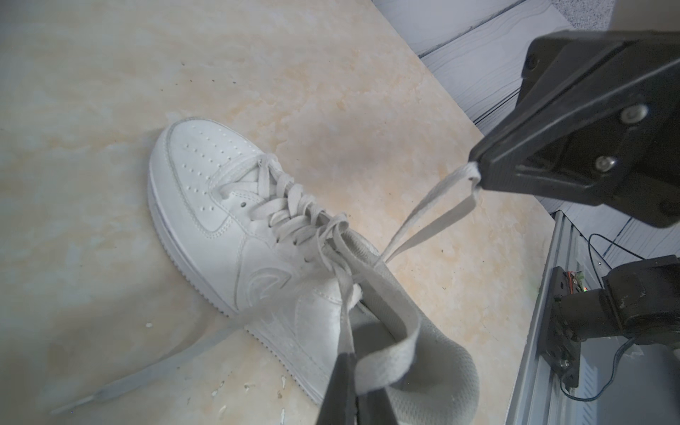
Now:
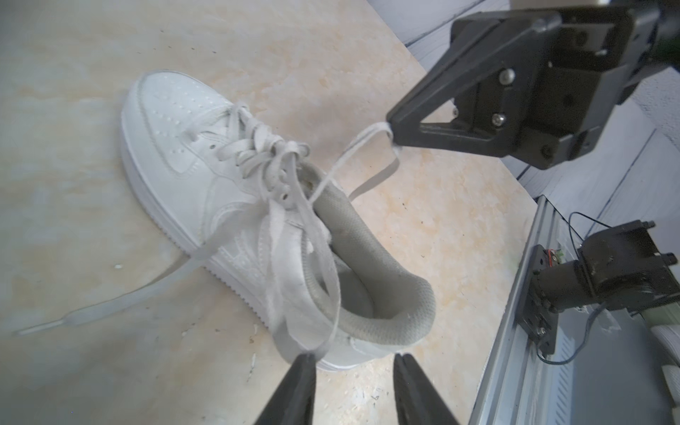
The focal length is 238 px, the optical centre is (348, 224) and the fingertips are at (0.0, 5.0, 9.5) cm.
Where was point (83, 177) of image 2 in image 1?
[112, 230]
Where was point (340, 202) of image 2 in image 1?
[375, 265]
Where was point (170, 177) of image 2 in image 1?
[201, 235]
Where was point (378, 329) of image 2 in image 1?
[421, 412]
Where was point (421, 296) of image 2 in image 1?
[464, 372]
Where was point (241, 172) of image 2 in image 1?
[274, 235]
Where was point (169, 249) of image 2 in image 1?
[197, 301]
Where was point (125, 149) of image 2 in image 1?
[153, 202]
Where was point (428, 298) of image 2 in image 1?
[471, 375]
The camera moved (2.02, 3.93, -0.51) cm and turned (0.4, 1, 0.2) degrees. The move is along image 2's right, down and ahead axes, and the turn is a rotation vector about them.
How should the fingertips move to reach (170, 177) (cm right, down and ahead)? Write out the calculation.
In image 1: (201, 235)
Lens distortion: small
Corrected for the turn = (201, 235) rotated by (-0.4, -1, -0.2) degrees = (195, 237)
Disparity in y = 237 - 177 = 60 px
Pixels from centre = 237 - 224 = 13 px
Depth = (focal length * move down - pixels from centre * move ahead) / disparity = (238 * 3.93 - 13 * (-0.51)) / 60 = (935.34 - (-6.63)) / 60 = 941.97 / 60 = 15.7 cm
Right of the camera: about -11.8 cm
Down from the camera: about -2.9 cm
Offset = (right, down, depth) - fingertips = (-11.8, -2.9, 15.7) - (0.0, 5.0, 9.5) = (-11.8, -7.9, 6.2) cm
If I closed now, would that point be between the fingertips? no
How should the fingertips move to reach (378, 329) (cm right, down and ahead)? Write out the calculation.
In image 1: (421, 412)
Lens distortion: small
Corrected for the turn = (421, 412) rotated by (-0.4, -1, -0.2) degrees = (418, 413)
Disparity in y = 413 - 329 = 84 px
Pixels from centre = 413 - 224 = 189 px
Depth = (focal length * move down - pixels from centre * move ahead) / disparity = (238 * 3.93 - 189 * (-0.51)) / 84 = (935.34 - (-96.39)) / 84 = 1031.73 / 84 = 12.3 cm
Right of the camera: about 1.5 cm
Down from the camera: about 5.1 cm
Offset = (right, down, depth) - fingertips = (1.5, 5.1, 12.3) - (0.0, 5.0, 9.5) = (1.5, 0.1, 2.8) cm
If I closed now, would that point be between the fingertips? no
